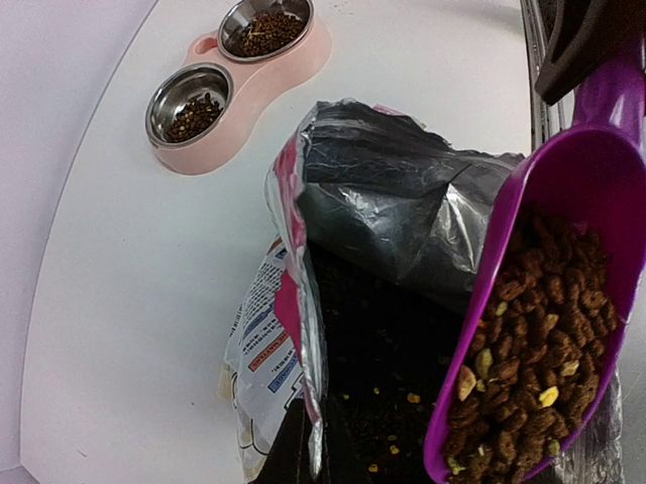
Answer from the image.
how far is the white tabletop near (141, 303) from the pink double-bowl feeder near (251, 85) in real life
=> 12.4 inches
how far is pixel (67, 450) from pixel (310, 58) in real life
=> 28.2 inches
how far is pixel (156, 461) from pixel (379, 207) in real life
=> 17.4 inches
